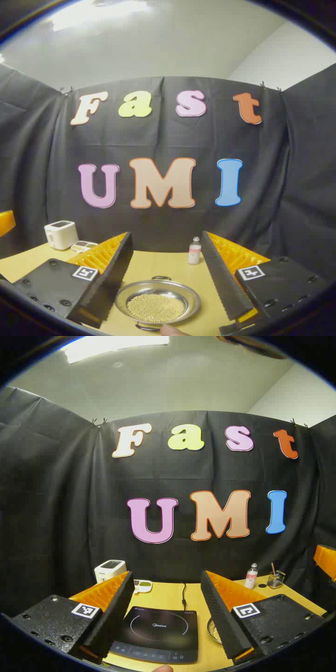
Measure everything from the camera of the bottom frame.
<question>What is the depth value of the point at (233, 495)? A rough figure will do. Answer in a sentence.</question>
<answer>The range from the camera to the point at (233, 495) is 82 cm.</answer>
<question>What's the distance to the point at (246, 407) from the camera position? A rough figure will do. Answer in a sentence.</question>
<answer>The z-distance from the camera to the point at (246, 407) is 136 cm.</answer>
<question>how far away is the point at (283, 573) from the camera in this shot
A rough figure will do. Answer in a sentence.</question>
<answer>The point at (283, 573) is at a depth of 59 cm.</answer>
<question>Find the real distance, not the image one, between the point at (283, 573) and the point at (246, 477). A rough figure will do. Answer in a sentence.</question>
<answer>The Euclidean distance from the point at (283, 573) to the point at (246, 477) measures 71 cm.</answer>
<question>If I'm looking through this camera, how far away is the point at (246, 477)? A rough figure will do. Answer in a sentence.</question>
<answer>The point at (246, 477) sits 83 cm from the camera.</answer>
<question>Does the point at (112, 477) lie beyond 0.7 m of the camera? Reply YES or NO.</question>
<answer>YES</answer>
